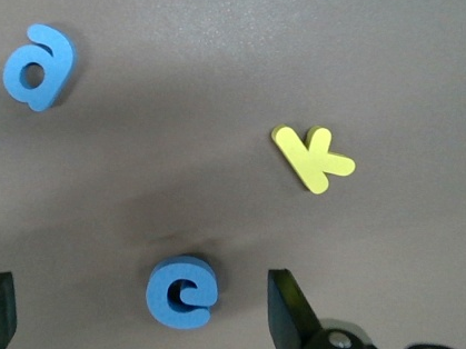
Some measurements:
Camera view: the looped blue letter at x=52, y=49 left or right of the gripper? Left.
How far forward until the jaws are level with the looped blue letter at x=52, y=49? Around 2.1 centimetres.
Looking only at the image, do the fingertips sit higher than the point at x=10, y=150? No.
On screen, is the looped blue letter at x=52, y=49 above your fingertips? Yes.
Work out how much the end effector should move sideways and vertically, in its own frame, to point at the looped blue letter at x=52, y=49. Left: 3.7 centimetres / up: 8.7 centimetres.
